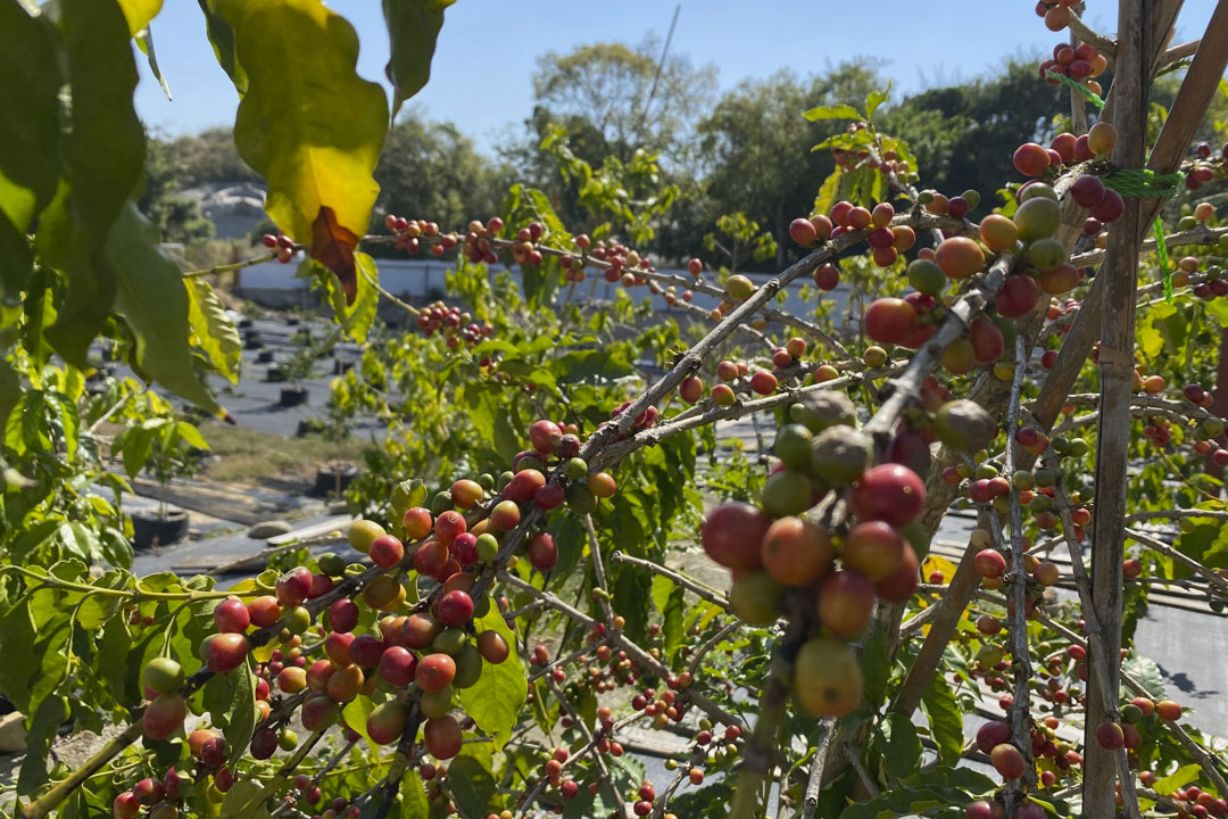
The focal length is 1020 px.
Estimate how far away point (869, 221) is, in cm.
58.5
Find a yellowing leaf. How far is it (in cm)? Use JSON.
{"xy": [497, 686], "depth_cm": 54.3}
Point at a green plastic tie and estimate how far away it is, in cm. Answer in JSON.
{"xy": [1164, 261], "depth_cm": 61.9}
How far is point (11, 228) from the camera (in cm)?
35.1
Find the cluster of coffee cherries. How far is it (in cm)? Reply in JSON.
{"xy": [810, 549], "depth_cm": 29.5}
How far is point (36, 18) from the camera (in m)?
0.341
